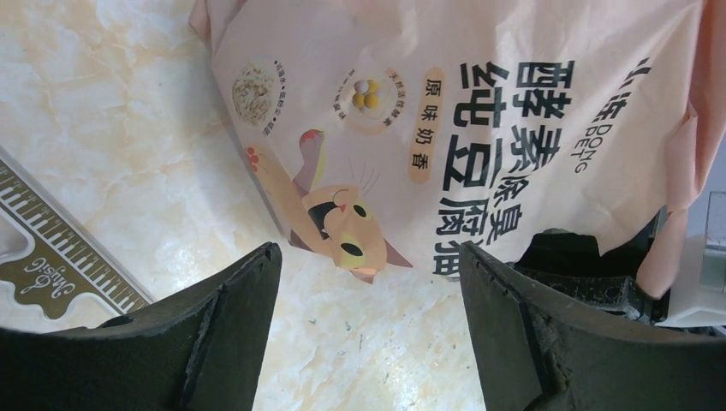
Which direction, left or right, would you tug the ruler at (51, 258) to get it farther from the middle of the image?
left
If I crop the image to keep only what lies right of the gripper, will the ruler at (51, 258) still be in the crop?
no
